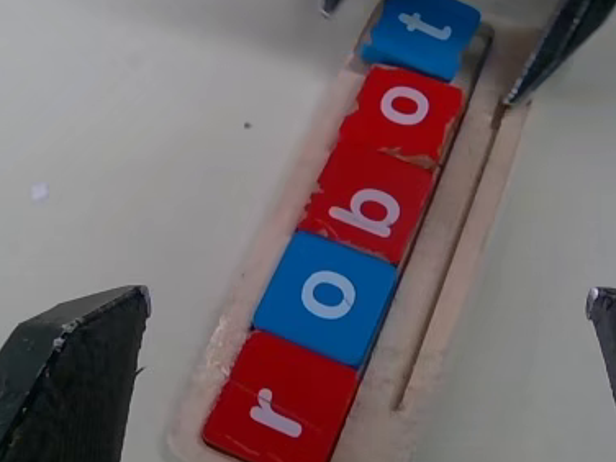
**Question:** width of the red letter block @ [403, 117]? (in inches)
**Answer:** About 1.2 in across.

